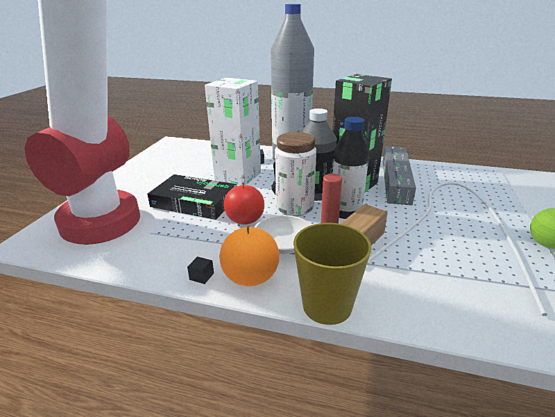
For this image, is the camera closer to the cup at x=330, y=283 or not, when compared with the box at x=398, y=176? yep
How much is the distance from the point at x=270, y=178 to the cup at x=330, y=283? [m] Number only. 0.409
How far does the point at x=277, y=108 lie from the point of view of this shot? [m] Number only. 0.793
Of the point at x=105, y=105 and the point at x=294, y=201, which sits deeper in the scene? point at x=294, y=201
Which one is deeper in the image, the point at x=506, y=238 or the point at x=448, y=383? point at x=448, y=383
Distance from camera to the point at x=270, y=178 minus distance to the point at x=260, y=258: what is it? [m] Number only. 0.313
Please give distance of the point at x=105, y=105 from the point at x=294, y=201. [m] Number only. 0.317
